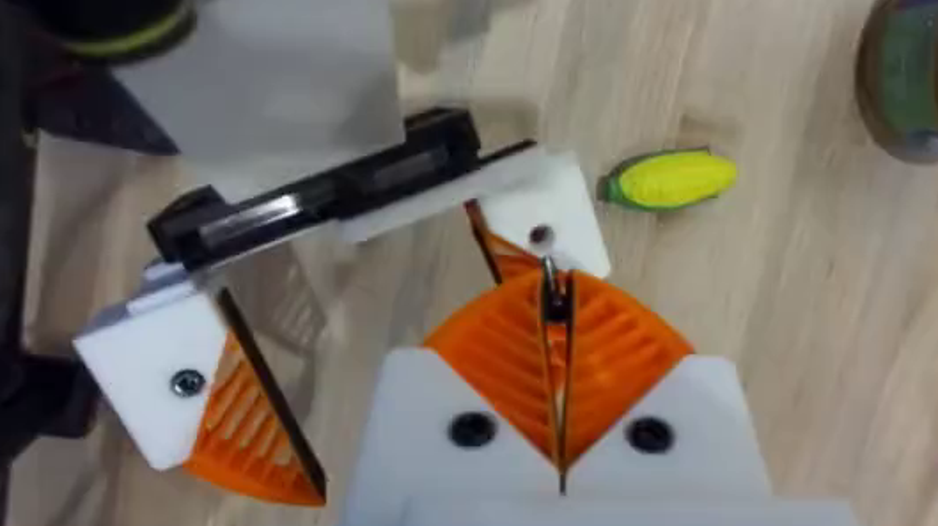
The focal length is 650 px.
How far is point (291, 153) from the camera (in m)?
0.18
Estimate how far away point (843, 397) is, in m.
0.51
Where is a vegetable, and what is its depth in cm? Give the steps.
Location: (669, 181)
Endpoints: (600, 180), (734, 180)
Size in the image = 734 − 600 = 134 px
Real size ≈ 8.9 cm
Distance = focal length × real size ÷ size in the image = 650 × 8.9 ÷ 134 = 43.2 cm
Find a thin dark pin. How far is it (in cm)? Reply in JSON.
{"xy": [550, 286], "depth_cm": 19.1}
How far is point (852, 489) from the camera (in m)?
0.54
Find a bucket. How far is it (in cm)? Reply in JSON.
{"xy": [930, 80], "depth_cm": 39.5}
